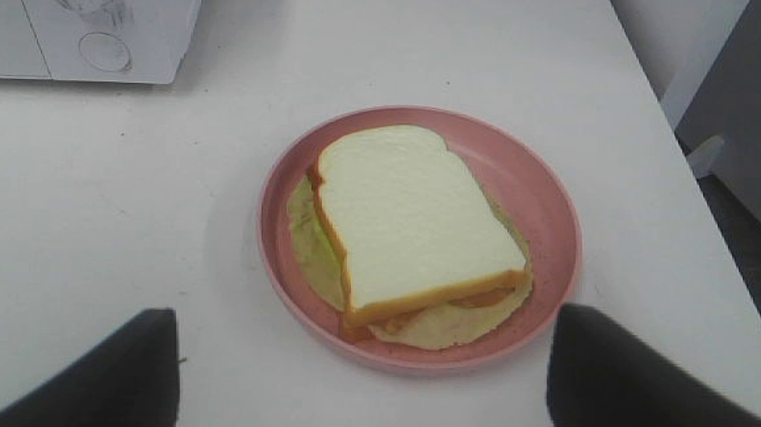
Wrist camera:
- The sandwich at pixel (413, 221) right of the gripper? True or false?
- true
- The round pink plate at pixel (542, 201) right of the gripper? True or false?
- true
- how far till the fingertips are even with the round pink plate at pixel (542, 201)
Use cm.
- roughly 30.9 cm
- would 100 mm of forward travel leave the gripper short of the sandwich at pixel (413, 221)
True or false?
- true
